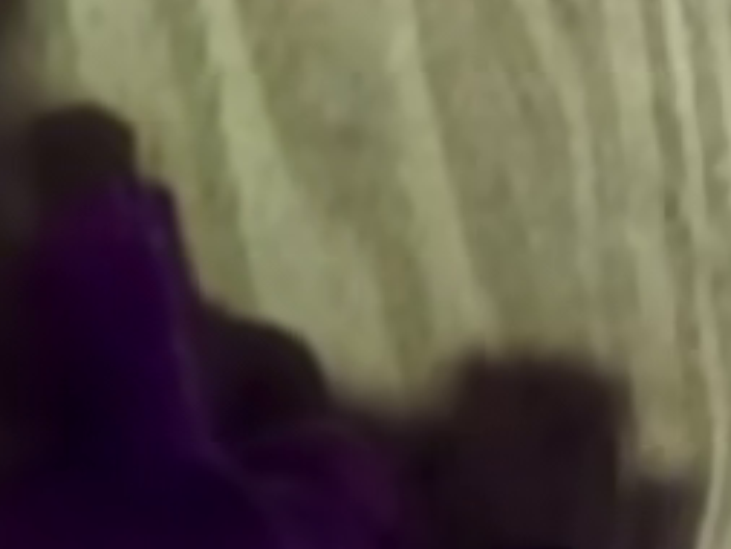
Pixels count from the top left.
(1) Report the depth value at the surface at column 91, row 36. Answer in a sentence.
Solution: Measured from the camera, the surface at column 91, row 36 is 12.5 centimeters away.
(2) Can you estimate how far the surface at column 524, row 287 is from the surface at column 426, row 420? Answer in a sentence.
Solution: Measured in 3D, the distance from the surface at column 426, row 420 to the surface at column 524, row 287 is 2.1 centimeters.
(3) For this image, determine the depth of the surface at column 478, row 108. Answer in a sentence.
Solution: The surface at column 478, row 108 lies at roughly 13.4 centimeters from the camera.
(4) how far away is the surface at column 203, row 183 from the surface at column 478, row 108
Answer in a sentence.
Solution: The surface at column 478, row 108 and the surface at column 203, row 183 sit about 3.4 centimeters from each other.
(5) Give me the range from the camera to the surface at column 203, row 183. Answer in a sentence.
Solution: The surface at column 203, row 183 appears at a camera distance of 13.1 centimeters.
(6) What's the 3D distance the surface at column 639, row 235 to the surface at column 440, row 267? Answer in a sentence.
Solution: The direct distance between the surface at column 639, row 235 and the surface at column 440, row 267 works out to 2.7 centimeters.
(7) How much distance separates the camera from the surface at column 426, row 420? Answer in a sentence.
Solution: The estimated depth of the surface at column 426, row 420 from the camera is 14.5 centimeters.
